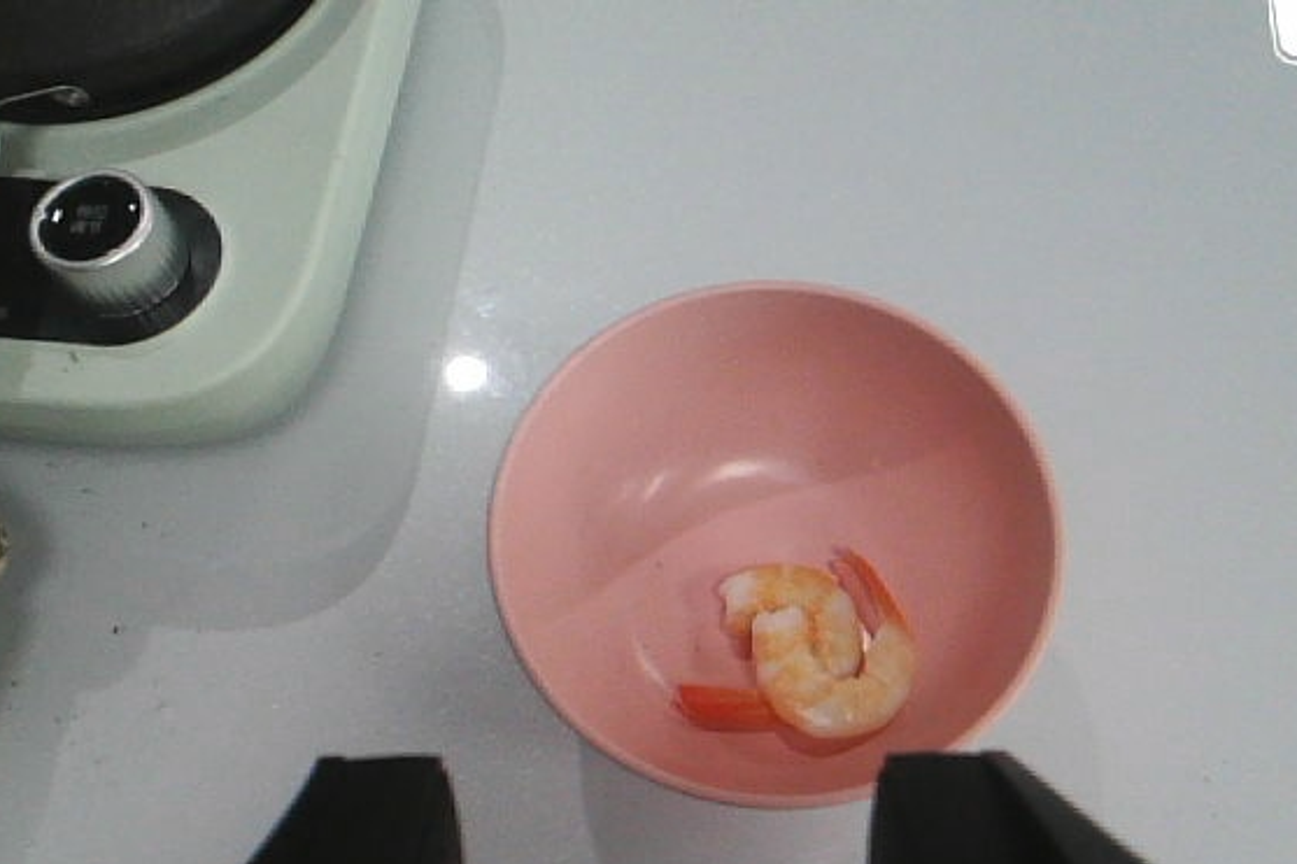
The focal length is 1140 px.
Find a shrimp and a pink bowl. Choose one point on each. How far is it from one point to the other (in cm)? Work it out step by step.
Shrimp: at (827, 697), depth ≈ 29.1 cm
Pink bowl: at (746, 425), depth ≈ 32.0 cm
Difference across the image ≈ 7.4 cm
Depth difference = 32.0 - 29.1 = 2.9 cm
Straight-line distance = √(difference across the image² + depth difference²) = √(7.4² + 2.9²) = 7.9 cm
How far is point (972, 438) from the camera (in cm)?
29.0
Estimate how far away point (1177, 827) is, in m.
0.296
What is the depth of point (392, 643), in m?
0.327
